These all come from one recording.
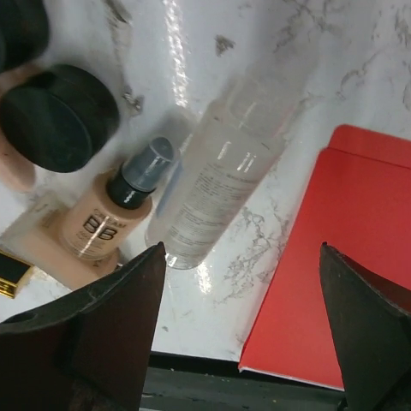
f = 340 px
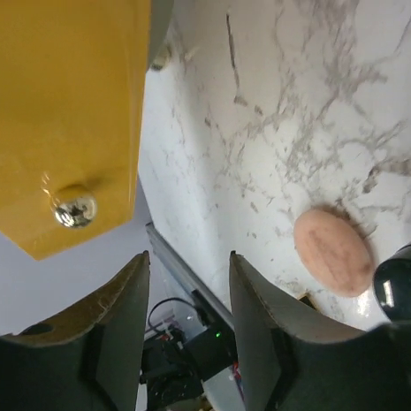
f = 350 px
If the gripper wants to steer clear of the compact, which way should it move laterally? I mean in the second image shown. left
